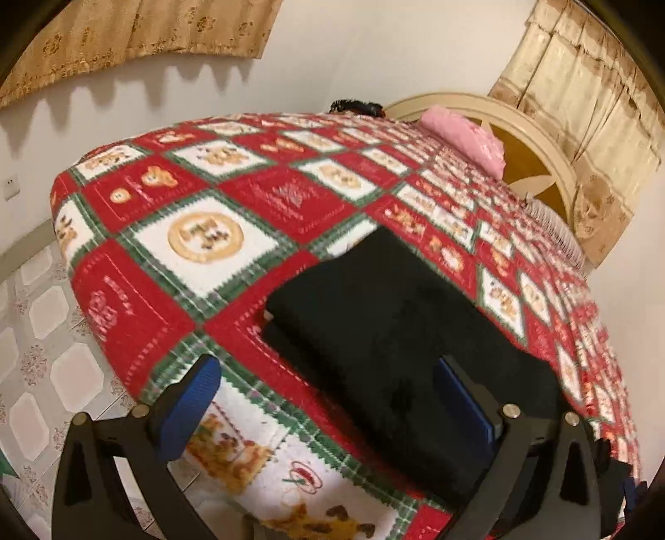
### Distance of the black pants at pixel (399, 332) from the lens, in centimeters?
13.9

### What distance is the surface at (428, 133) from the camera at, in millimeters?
1143

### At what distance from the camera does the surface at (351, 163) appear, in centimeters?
34.7

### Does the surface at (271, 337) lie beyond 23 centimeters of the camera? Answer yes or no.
No.

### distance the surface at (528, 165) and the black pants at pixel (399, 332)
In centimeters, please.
189.1

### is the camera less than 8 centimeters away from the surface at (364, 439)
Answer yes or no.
No.

